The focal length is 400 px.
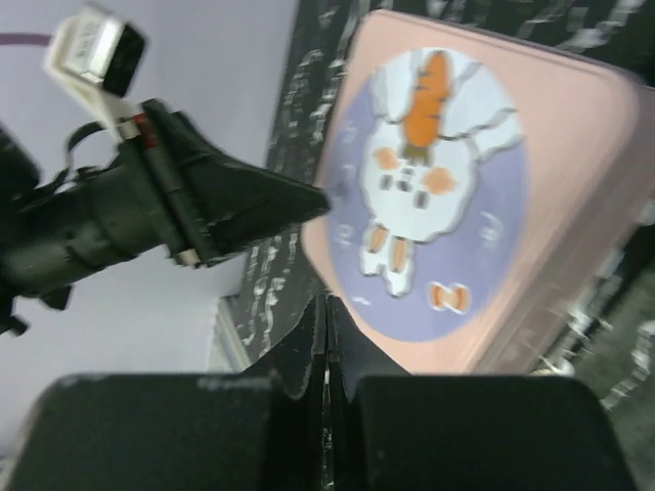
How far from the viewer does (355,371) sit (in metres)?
0.08

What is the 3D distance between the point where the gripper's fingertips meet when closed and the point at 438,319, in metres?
0.09

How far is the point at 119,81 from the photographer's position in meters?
0.24

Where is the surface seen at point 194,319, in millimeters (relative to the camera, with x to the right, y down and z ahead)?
(-249, 127, 729)

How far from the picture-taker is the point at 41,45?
40.3 cm

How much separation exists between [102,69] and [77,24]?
27 mm

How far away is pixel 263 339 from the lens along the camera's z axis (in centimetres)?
56.6

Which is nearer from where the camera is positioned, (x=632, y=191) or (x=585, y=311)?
(x=632, y=191)

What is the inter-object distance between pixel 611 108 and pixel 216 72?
46.6cm

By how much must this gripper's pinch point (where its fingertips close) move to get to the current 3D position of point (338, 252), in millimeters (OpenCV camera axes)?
(7, -18, 137)

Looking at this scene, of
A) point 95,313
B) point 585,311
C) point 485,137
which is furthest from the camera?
point 95,313

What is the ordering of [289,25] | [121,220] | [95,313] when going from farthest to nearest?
[95,313]
[289,25]
[121,220]

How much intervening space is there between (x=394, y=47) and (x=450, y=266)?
0.422ft

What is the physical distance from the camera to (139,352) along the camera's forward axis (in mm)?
709

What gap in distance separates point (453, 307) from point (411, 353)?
0.145ft

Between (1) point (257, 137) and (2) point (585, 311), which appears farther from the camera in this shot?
(1) point (257, 137)

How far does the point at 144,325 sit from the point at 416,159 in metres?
0.62

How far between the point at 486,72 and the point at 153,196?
185mm

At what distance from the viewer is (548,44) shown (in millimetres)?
215

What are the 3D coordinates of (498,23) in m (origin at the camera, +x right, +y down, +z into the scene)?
(0.101, -0.136, 0.238)

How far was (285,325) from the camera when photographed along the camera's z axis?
50.6 cm

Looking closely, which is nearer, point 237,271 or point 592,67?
point 592,67

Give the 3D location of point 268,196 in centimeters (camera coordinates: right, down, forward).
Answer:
(-3.9, -3.3, 25.2)

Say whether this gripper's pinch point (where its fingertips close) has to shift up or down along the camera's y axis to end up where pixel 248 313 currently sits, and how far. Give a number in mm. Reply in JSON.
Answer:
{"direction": "down", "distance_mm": 78}

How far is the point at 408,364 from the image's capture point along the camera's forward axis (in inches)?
9.12

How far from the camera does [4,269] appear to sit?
0.23 meters

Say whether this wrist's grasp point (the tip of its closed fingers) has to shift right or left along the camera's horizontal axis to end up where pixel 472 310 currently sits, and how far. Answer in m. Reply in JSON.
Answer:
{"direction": "right", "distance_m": 0.069}
